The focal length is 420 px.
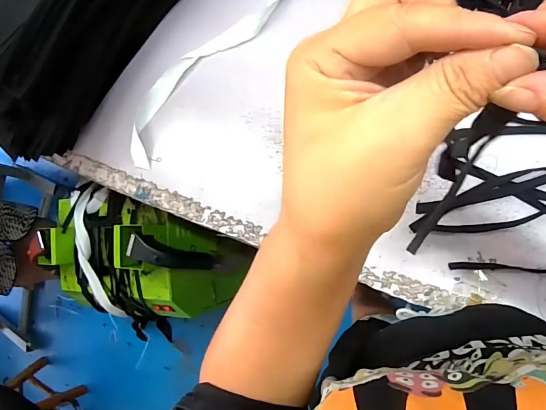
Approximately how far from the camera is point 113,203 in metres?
1.017

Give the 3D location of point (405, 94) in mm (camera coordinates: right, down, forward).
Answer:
(43, -38, 132)

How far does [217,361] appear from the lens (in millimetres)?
280

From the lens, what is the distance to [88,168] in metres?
0.701

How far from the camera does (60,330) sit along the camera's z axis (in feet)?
6.037

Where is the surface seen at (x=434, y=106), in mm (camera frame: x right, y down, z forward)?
(51, -33, 126)

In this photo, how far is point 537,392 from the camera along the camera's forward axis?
0.174 m

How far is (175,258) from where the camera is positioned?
0.828m

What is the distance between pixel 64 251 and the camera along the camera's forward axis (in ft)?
3.334

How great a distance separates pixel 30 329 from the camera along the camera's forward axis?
1.953m

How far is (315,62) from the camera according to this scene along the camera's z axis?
0.145 m
